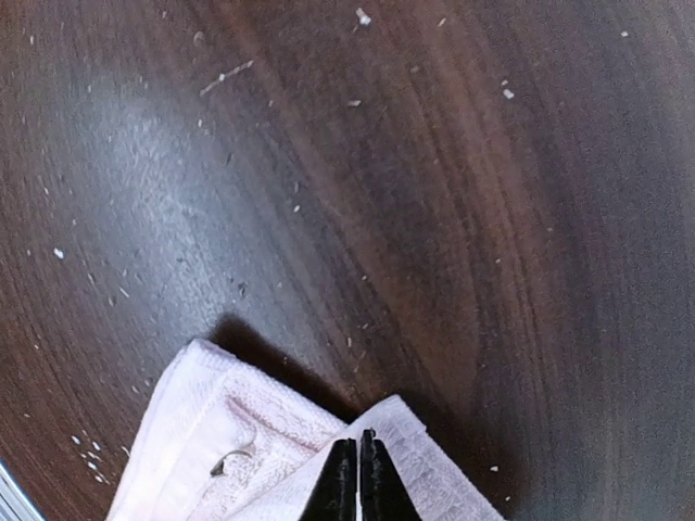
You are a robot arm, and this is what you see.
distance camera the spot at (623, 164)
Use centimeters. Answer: approx. 9.6 centimeters
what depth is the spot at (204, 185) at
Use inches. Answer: approx. 4.0 inches
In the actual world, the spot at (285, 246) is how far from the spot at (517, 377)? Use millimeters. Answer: approx. 85 millimeters
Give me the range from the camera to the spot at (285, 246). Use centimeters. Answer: approx. 10.4 centimeters
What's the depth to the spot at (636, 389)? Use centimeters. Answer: approx. 11.0 centimeters
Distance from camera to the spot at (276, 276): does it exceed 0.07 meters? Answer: yep
